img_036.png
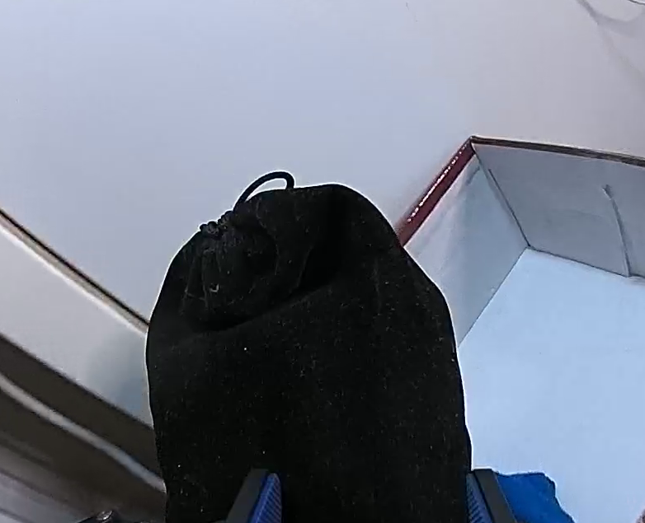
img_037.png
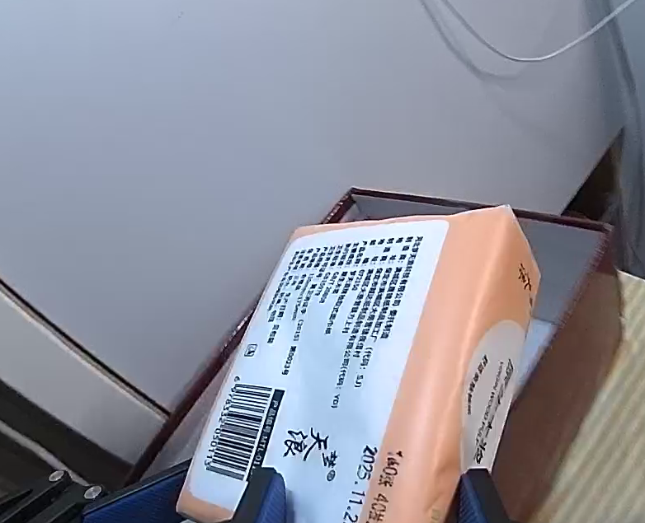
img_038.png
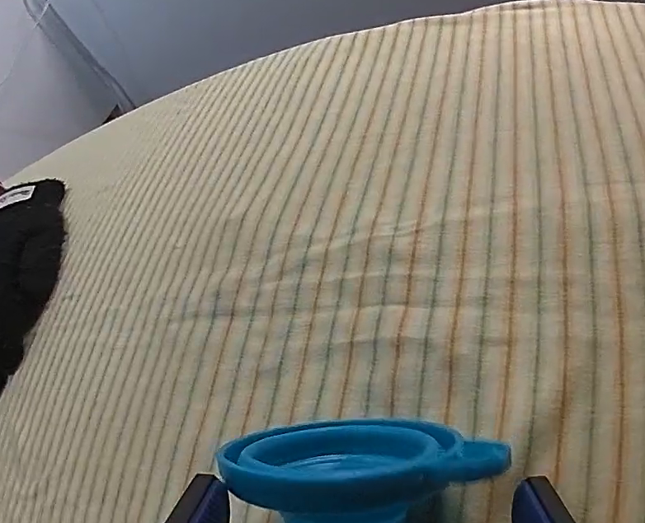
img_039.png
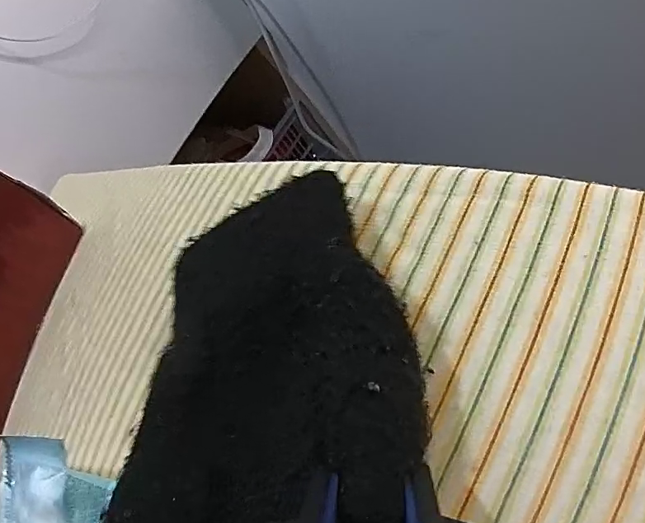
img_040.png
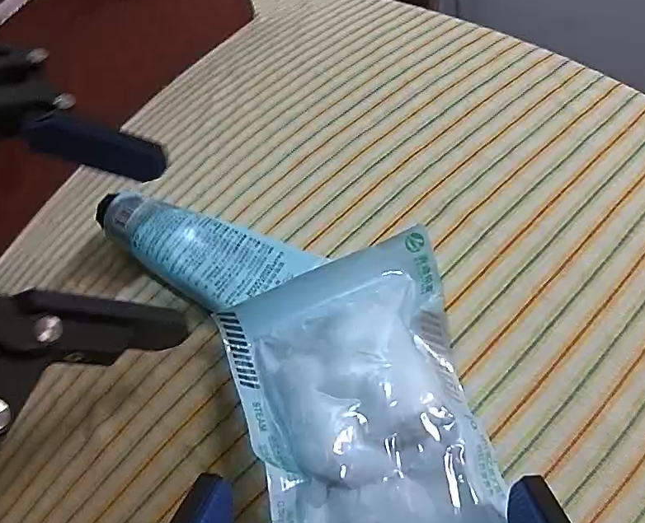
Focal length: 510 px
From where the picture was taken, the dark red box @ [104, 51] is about 25.8 cm away.
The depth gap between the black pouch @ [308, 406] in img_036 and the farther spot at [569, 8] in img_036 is 18.2 cm.
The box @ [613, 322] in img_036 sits 25.5 cm from the camera.
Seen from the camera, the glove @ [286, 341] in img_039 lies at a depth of 14.4 cm.
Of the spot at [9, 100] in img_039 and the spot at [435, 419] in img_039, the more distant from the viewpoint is the spot at [9, 100] in img_039.
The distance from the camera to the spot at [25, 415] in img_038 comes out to 23.4 cm.
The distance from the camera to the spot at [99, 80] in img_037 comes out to 23.7 cm.
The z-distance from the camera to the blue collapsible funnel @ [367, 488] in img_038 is 9.4 cm.
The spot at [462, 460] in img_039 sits 12.1 cm from the camera.
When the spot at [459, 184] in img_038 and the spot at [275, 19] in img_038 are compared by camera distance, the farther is the spot at [275, 19] in img_038.
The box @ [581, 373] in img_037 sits 22.2 cm from the camera.
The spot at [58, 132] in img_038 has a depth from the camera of 72.7 cm.
